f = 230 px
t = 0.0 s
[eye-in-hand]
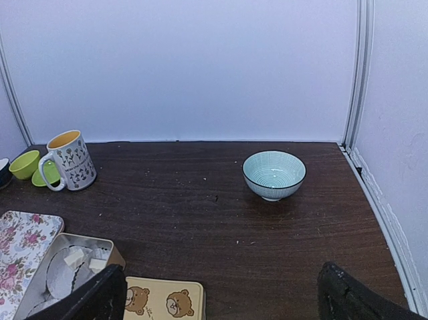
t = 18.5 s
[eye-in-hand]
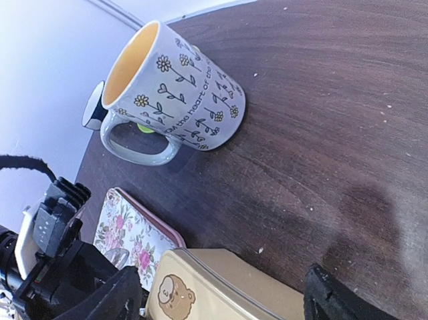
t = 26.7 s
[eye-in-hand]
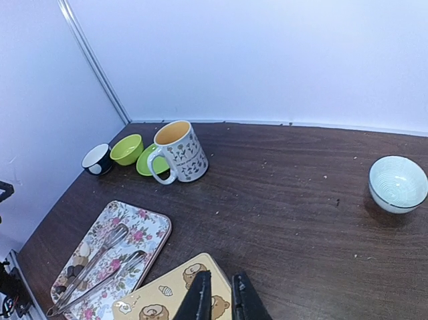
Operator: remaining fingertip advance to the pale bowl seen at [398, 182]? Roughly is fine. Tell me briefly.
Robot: The pale bowl seen at [398, 182]: 207 mm.
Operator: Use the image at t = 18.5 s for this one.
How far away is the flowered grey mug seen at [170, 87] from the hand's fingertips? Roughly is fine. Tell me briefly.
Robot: Close to 133 mm.
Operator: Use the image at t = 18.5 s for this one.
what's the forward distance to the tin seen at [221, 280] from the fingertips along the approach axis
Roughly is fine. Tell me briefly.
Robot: The tin seen at [221, 280] is 26 mm ahead.
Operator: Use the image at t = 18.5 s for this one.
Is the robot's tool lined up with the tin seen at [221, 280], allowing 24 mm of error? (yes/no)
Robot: No.
